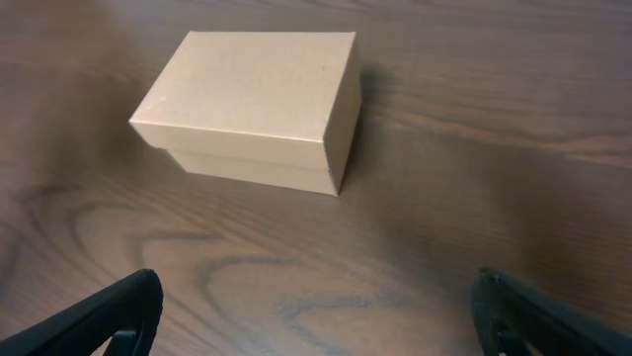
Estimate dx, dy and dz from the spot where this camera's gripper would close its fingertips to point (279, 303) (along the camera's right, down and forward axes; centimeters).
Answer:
(-3.0, 8.1, 19.8)

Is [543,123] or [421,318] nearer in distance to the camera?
[421,318]

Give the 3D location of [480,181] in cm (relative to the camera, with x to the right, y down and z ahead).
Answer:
(16.4, 0.5, 31.3)

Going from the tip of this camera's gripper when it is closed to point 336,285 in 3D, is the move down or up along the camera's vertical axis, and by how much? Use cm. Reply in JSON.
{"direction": "down", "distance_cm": 6.4}

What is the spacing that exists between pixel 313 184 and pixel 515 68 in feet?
0.914

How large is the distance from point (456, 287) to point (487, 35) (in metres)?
0.327

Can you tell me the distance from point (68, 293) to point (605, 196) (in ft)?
1.764

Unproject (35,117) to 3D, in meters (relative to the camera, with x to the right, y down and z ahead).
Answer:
(-0.448, -0.096, 0.511)

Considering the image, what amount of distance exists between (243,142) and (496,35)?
35.6 cm

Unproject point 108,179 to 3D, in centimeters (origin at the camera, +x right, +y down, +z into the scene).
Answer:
(-26.5, 0.4, 41.1)

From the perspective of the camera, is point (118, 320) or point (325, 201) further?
point (325, 201)

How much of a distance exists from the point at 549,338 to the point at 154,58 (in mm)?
604

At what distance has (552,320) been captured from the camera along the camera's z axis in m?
0.066

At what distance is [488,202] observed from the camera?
0.990 feet

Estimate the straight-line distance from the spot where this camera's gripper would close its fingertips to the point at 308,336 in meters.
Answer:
0.206

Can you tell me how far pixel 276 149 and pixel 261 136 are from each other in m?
0.018

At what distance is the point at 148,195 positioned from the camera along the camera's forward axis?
385 mm

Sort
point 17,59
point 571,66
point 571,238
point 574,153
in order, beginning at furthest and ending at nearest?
1. point 17,59
2. point 571,66
3. point 574,153
4. point 571,238

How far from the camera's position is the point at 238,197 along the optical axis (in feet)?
1.178

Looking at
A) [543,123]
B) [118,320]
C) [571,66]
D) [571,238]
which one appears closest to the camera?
[118,320]

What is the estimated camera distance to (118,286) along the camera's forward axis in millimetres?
79

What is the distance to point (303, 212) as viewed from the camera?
335mm

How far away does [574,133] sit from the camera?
320 mm

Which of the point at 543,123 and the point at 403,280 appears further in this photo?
the point at 543,123

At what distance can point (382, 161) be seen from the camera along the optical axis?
1.136 ft

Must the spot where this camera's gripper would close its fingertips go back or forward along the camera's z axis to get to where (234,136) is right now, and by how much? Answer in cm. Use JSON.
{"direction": "forward", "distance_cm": 18.2}

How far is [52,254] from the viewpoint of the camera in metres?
0.369
